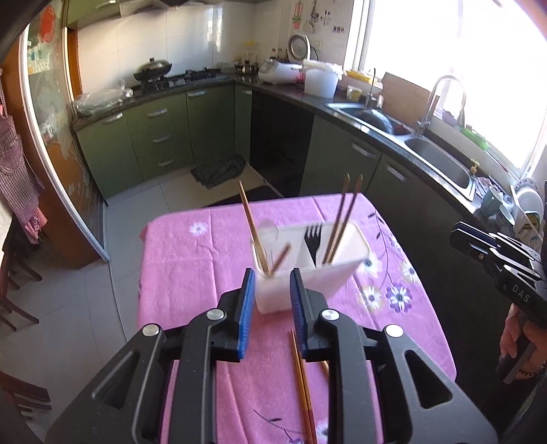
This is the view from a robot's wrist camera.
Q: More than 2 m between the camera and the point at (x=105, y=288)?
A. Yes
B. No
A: B. No
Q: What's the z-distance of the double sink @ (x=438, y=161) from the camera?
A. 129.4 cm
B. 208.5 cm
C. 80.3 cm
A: C. 80.3 cm
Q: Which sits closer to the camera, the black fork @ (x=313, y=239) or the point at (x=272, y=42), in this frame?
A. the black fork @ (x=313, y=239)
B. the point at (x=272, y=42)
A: A. the black fork @ (x=313, y=239)
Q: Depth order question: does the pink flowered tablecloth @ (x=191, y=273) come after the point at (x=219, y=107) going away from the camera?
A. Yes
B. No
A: B. No
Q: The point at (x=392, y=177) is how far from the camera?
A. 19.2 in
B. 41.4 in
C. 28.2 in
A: C. 28.2 in
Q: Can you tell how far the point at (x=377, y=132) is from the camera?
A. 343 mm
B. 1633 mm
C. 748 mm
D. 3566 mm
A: C. 748 mm
